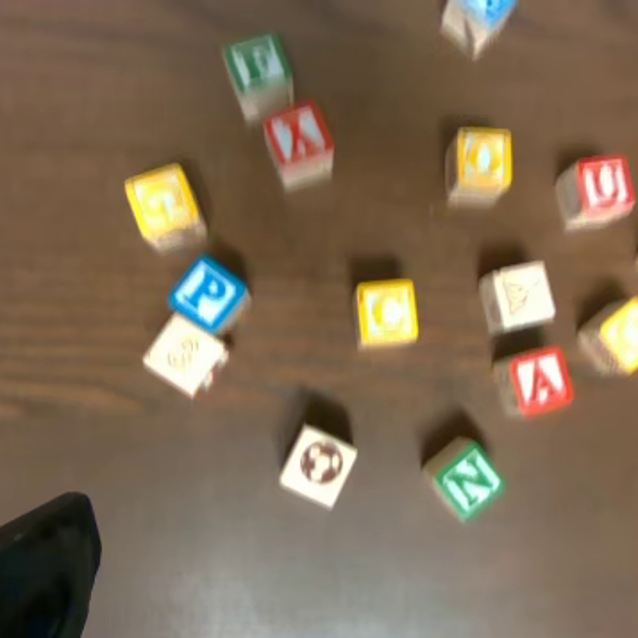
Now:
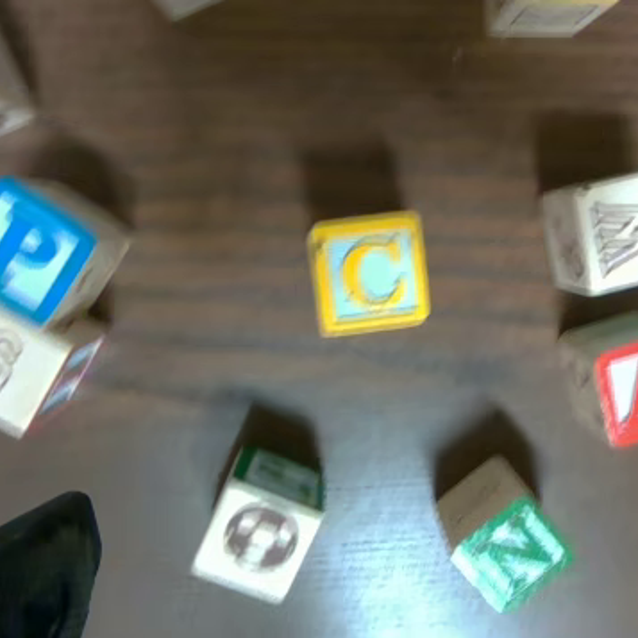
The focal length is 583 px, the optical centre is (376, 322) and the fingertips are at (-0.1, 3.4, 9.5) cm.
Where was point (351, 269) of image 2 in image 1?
[378, 308]
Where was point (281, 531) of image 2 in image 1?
[333, 459]
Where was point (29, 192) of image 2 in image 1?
[212, 263]
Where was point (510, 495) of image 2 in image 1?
[465, 445]
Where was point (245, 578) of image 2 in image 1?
[311, 490]
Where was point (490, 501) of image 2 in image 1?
[455, 451]
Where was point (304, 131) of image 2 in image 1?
[350, 246]
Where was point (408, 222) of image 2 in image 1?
[407, 284]
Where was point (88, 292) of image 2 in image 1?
[232, 321]
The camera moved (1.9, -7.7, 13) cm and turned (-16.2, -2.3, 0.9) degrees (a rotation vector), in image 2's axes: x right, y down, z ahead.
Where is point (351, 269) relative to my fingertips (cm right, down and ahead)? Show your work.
In image 1: (378, 308)
Lens distortion: small
Corrected for the turn = (378, 308) rotated by (16.2, 2.3, -0.9) degrees = (401, 137)
Disparity in y = 137 - 269 = -132 px
Pixels from centre = 137 - 322 = -185 px
Depth = (focal length * move down - pixels from centre * move ahead) / disparity = (583 * (-7.7) - (-185) * 13) / (-132) = (-4489.1 - (-2405)) / (-132) = -2084.1 / (-132) = 15.8 cm
Right of the camera = (x - centre x) * depth / focal length = (351 - 376) * 15.8 / 583 = -0.7 cm
Down from the camera = (y - centre y) * depth / focal length = (269 - 322) * 15.8 / 583 = -1.4 cm
From the fingertips = (right, down, depth) - fingertips = (-0.7, -1.4, 15.8) - (-0.1, 3.4, 9.5) = (-0.6, -4.8, 6.3) cm
Is that point where the fingertips would close? no
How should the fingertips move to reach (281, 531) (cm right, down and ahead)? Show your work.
In image 1: (333, 459)
Lens distortion: small
Corrected for the turn = (333, 459) rotated by (16.2, 2.3, -0.9) degrees = (358, 292)
Disparity in y = 292 - 531 = -239 px
Pixels from centre = 292 - 322 = -30 px
Depth = (focal length * move down - pixels from centre * move ahead) / disparity = (583 * (-7.7) - (-30) * 13) / (-239) = (-4489.1 - (-390)) / (-239) = -4099.1 / (-239) = 17.2 cm
Right of the camera = (x - centre x) * depth / focal length = (281 - 376) * 17.2 / 583 = -2.8 cm
Down from the camera = (y - centre y) * depth / focal length = (531 - 322) * 17.2 / 583 = 6.2 cm
From the fingertips = (right, down, depth) - fingertips = (-2.8, 6.2, 17.2) - (-0.1, 3.4, 9.5) = (-2.7, 2.8, 7.7) cm
Is that point where the fingertips would close? no
